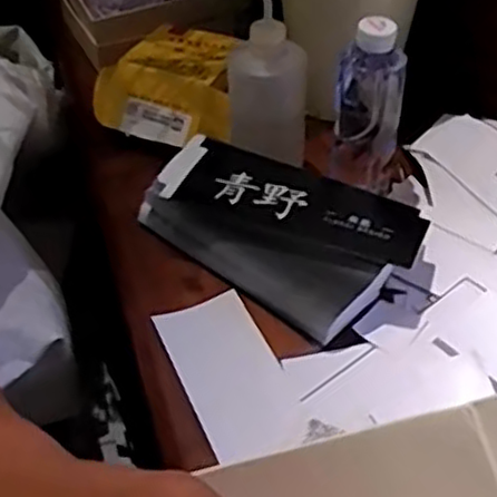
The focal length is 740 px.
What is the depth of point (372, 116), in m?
0.633
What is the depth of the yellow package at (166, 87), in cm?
78.7
